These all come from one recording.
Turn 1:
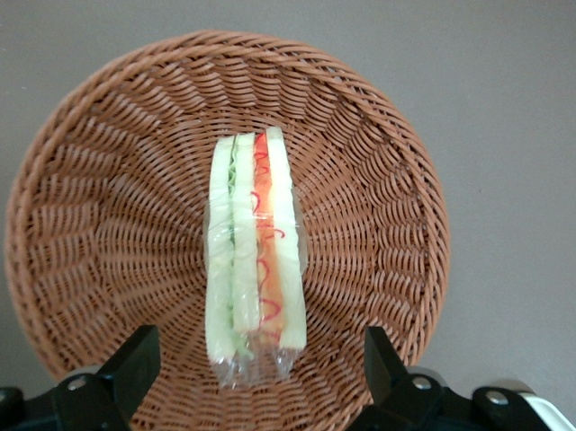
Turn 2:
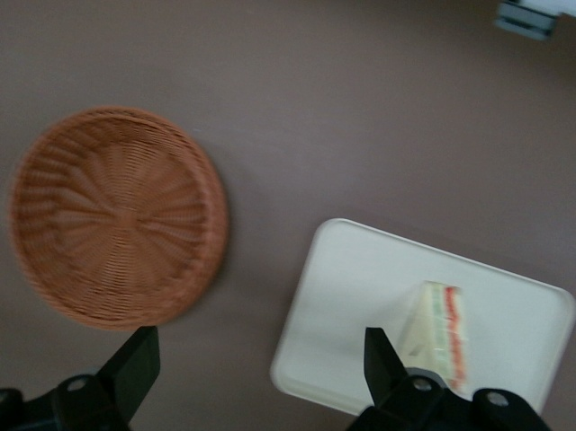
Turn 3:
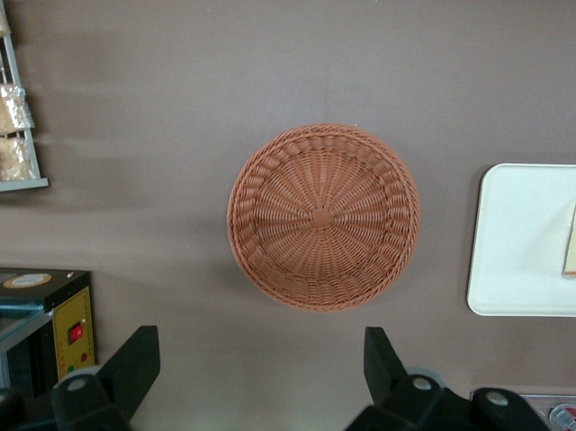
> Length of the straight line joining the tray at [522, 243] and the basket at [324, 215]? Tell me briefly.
Close to 34.4 centimetres.
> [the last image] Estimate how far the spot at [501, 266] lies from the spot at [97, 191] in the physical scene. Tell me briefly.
Just about 70.0 centimetres.
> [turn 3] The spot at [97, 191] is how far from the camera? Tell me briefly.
Depth: 57.8 centimetres.
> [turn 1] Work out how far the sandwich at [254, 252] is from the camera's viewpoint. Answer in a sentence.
It's 18.4 centimetres away.
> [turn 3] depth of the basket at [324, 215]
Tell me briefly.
57.6 centimetres or so.
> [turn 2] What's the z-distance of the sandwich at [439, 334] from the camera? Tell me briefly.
Approximately 45.8 centimetres.
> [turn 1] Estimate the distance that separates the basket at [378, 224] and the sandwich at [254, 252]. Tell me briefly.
Estimated: 12.5 centimetres.
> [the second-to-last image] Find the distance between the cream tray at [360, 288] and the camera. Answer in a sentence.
That's 50.1 centimetres.
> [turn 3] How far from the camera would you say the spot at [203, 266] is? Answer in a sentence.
That's 60.3 centimetres.
